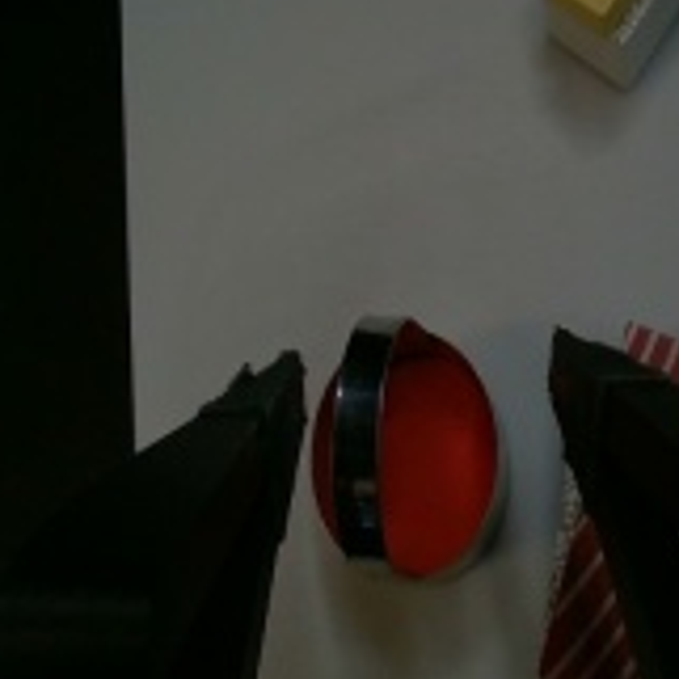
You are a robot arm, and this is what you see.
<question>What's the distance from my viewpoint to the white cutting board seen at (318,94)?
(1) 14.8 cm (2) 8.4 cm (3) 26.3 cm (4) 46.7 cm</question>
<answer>3</answer>
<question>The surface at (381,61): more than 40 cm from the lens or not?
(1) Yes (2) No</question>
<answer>2</answer>
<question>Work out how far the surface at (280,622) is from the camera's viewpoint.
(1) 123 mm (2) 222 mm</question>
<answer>2</answer>
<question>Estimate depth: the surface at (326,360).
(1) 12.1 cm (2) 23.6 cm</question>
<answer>2</answer>
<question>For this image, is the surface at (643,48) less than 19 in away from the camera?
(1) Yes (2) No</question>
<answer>1</answer>
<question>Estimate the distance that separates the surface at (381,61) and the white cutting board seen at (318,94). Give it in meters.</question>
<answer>0.027 m</answer>
